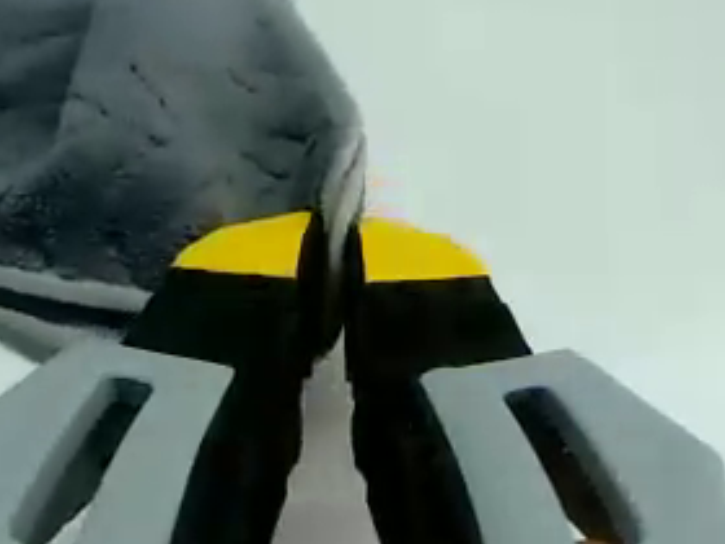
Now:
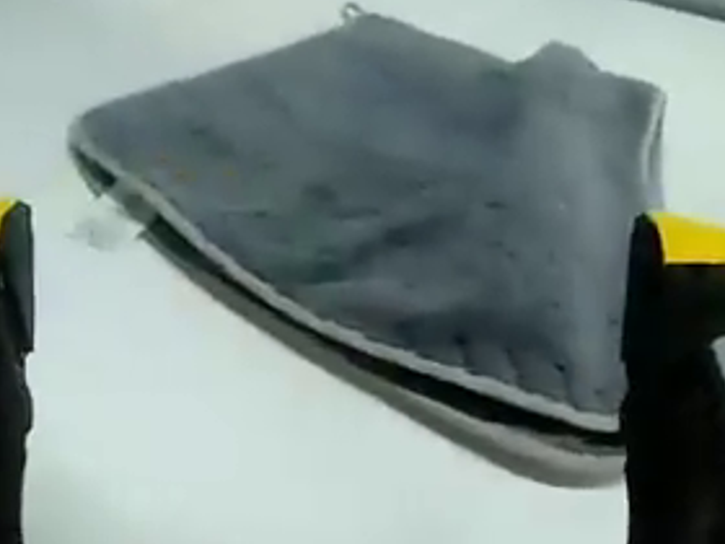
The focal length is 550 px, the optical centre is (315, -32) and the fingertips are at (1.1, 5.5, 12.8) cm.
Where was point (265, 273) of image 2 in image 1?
out of view
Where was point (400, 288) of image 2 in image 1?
out of view
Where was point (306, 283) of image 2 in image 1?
out of view
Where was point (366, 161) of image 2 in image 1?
out of view
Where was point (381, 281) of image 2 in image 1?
out of view
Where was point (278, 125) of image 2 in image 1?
out of view
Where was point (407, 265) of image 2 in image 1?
[5, 134]
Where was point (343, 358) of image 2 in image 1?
out of view
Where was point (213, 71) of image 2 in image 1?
out of view
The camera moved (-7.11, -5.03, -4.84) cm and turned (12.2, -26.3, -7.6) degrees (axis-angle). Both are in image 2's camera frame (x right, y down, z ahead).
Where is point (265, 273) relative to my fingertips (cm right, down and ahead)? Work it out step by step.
Match in image 1: out of view, so can't triangulate
Depth by eye ≈ 18.8 cm
Right of the camera ≈ -1.9 cm
Down from the camera ≈ 11.8 cm
From the fingertips = (right, down, depth) - fingertips = (-1.9, 11.8, 18.8) - (1.1, 5.5, 12.8) = (-3.0, 6.3, 6.0) cm
Between the fingers? no
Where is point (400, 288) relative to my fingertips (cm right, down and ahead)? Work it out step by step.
Match in image 1: out of view, so can't triangulate
Depth by eye ≈ 18.2 cm
Right of the camera ≈ 3.2 cm
Down from the camera ≈ 12.2 cm
From the fingertips = (right, down, depth) - fingertips = (3.2, 12.2, 18.2) - (1.1, 5.5, 12.8) = (2.1, 6.7, 5.4) cm
Between the fingers? no
